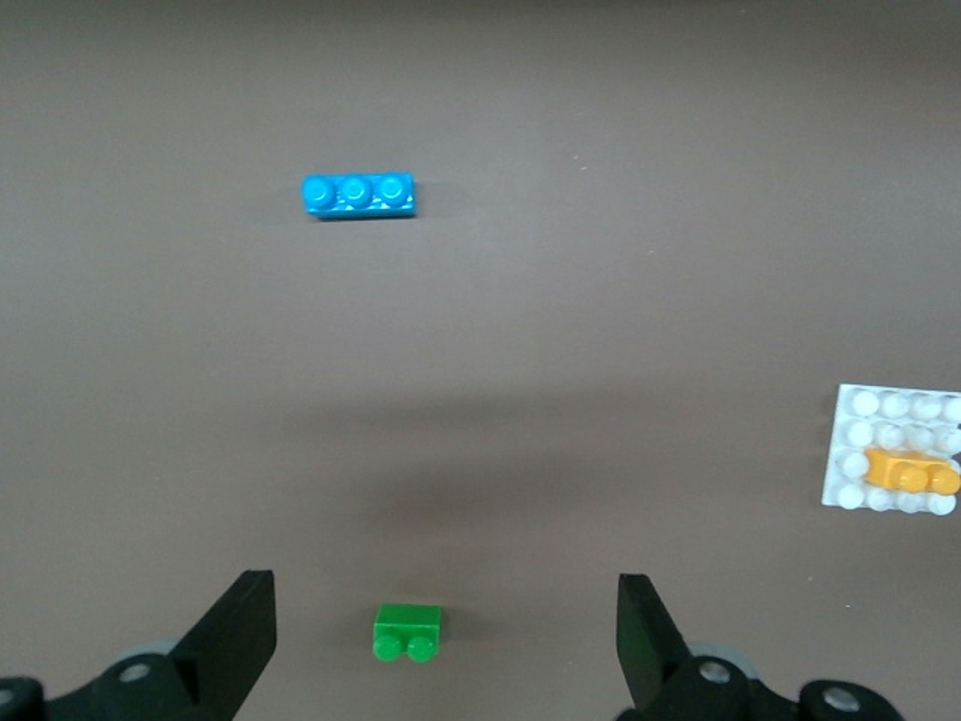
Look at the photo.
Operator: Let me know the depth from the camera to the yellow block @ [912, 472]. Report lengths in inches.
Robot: 21.4 in, roughly.
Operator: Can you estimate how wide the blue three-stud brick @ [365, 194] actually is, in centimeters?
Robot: About 3.8 cm.
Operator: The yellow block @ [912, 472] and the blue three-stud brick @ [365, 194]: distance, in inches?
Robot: Best guess: 22.2 in.
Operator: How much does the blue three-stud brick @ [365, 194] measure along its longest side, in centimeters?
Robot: It's about 9.4 cm long.
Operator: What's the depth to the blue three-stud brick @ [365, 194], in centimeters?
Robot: About 50.2 cm from the camera.
